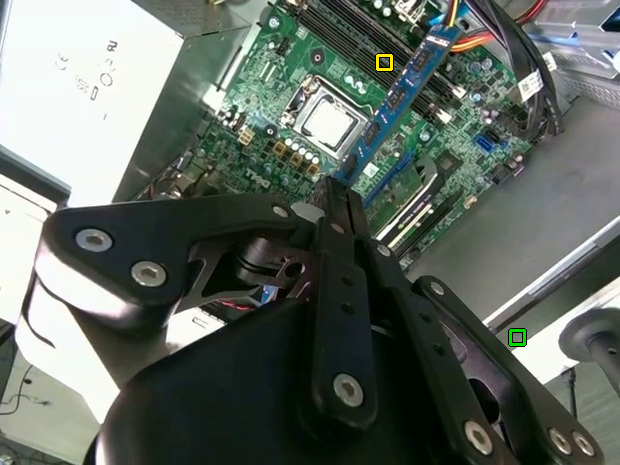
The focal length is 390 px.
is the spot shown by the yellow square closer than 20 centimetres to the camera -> No.
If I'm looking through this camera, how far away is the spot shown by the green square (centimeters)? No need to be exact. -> Along the camera's viewing axis, the spot shown by the green square is 24 centimetres out.
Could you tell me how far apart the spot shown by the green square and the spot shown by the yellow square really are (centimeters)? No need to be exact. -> The distance from the spot shown by the green square to the spot shown by the yellow square is 22 centimetres.
